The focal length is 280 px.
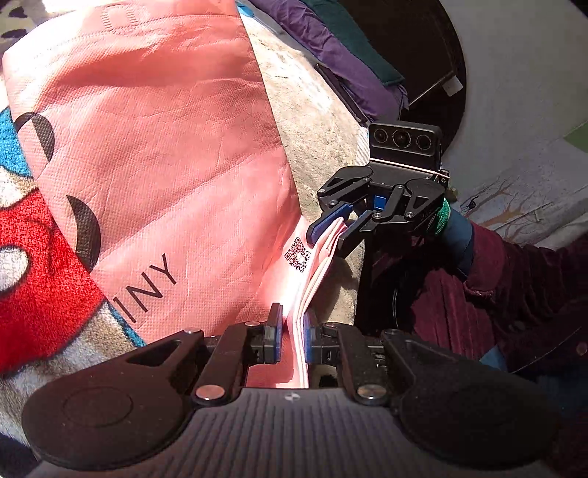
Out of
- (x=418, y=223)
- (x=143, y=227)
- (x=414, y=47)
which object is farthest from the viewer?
(x=414, y=47)

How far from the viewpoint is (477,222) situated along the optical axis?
905 mm

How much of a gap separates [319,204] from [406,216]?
80mm

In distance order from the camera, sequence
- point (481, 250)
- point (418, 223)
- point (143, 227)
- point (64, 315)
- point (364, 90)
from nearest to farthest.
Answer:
point (64, 315)
point (143, 227)
point (418, 223)
point (481, 250)
point (364, 90)

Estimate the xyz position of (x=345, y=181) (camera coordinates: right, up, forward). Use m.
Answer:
(0.055, 0.064, 0.270)

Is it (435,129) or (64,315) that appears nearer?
(64,315)

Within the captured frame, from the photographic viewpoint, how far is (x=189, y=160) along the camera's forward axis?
0.137 metres

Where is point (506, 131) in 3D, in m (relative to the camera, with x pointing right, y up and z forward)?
(0.979, 0.512, 0.880)

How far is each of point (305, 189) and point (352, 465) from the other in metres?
0.228

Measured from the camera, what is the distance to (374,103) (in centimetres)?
62.5

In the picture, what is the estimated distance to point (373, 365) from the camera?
0.244 feet

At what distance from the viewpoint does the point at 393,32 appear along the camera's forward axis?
0.730m

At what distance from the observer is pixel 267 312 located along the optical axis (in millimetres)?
156

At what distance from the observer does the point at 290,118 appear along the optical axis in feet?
0.919

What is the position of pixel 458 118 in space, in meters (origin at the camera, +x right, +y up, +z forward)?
(0.723, 0.543, 0.927)

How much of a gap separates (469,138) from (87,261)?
1330 millimetres

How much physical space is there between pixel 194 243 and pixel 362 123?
0.542 metres

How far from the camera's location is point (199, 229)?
134mm

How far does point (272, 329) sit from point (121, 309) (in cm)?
6.6

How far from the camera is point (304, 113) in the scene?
0.315 meters

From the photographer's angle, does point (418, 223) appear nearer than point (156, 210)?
No

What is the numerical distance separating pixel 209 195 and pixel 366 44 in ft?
2.942

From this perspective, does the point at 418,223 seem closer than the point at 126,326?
No
